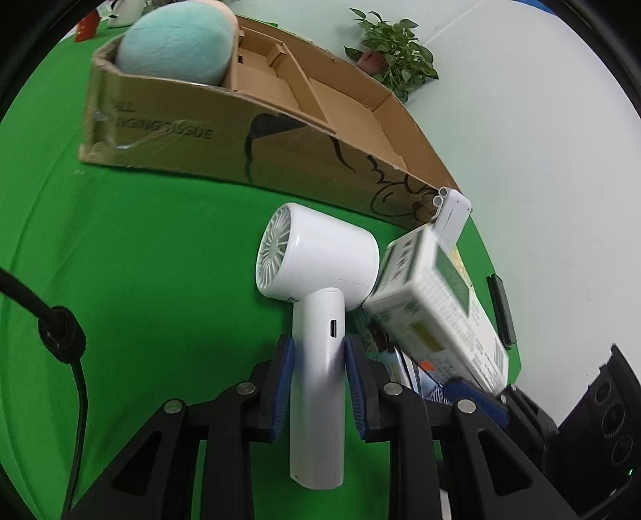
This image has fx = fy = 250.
[request] Roughly how far is the surface at (198, 275) from the surface at (434, 173) in the actual scene?
(A) 629 mm
(B) 371 mm
[reply] (B) 371 mm
[request] So how far is the surface at (302, 374) from the surface at (111, 258)?
(A) 193 mm
(B) 120 mm
[reply] (B) 120 mm
[request] Tell me whether the surface at (111, 258) is closer to the camera than the surface at (434, 173).
(A) Yes
(B) No
[reply] (A) Yes
[request] distance the surface at (274, 398) and the surface at (527, 263)
(A) 743 mm
(B) 1434 mm
[reply] (A) 743 mm
[request] In this picture, how far from the camera is the surface at (198, 275)?
(A) 264 mm
(B) 127 mm
[reply] (B) 127 mm
